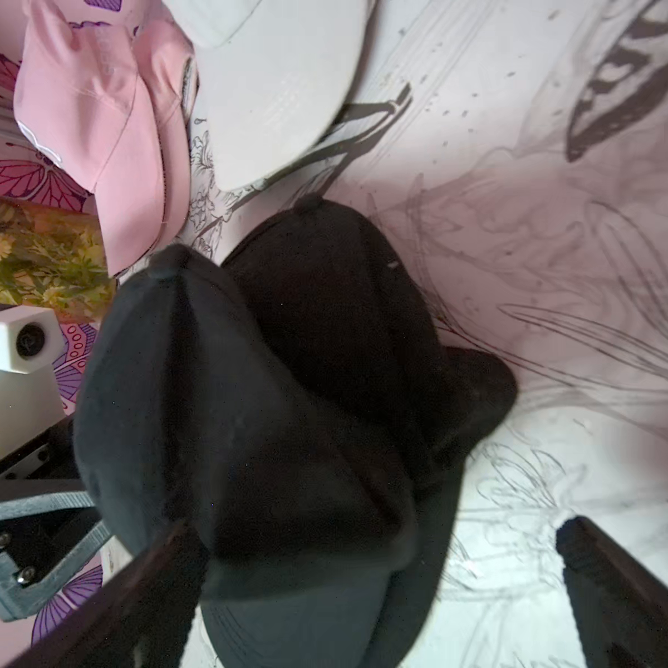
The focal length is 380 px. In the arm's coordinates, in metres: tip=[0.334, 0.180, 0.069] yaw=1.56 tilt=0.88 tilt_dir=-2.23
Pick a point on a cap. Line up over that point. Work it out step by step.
Cap: at (82, 98)
Where the gripper would land: (497, 477)
Offset right in the image ≈ -0.300 m
Offset up in the image ≈ 0.219 m
Image right, in the arm's axes = (cos(yaw), sin(yaw)) = (cos(1.56), sin(1.56)) = (0.011, 1.000)
Image up, in the arm's axes = (-sin(yaw), cos(yaw)) = (-1.000, 0.011)
Move = offset right × image right + offset up × image up = -0.300 × (0.011, 1.000) + 0.219 × (-1.000, 0.011) = (-0.222, -0.298) m
Goal = tip + move = (0.334, 0.180) + (-0.222, -0.298) = (0.112, -0.118) m
Length of the move = √((-0.222)² + (-0.298)²) = 0.372 m
Lined up before moving (within 0.02 m)? 0.372 ≥ 0.02, so no
